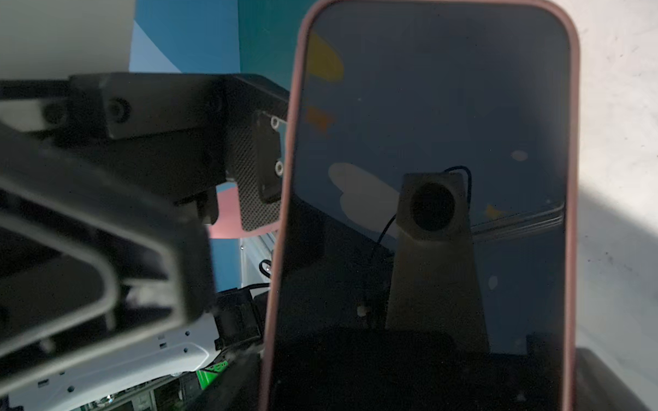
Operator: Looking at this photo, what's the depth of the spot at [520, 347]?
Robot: Roughly 7.9 cm.
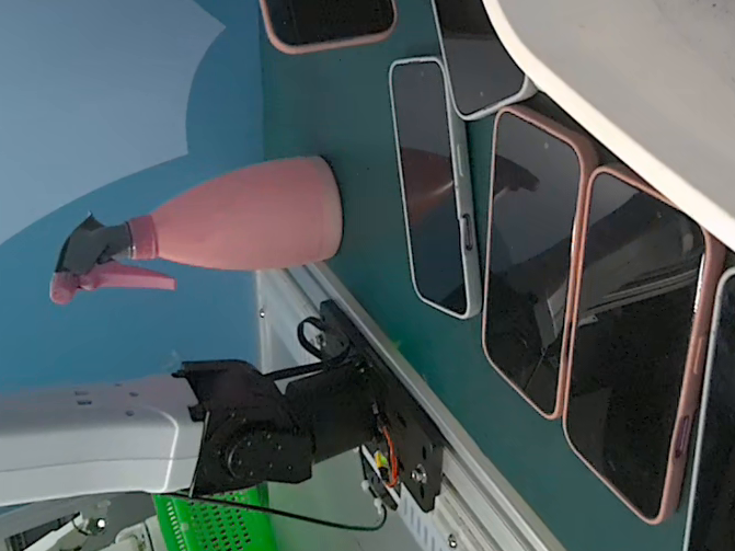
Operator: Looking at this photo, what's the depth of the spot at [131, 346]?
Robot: Roughly 85.3 cm.
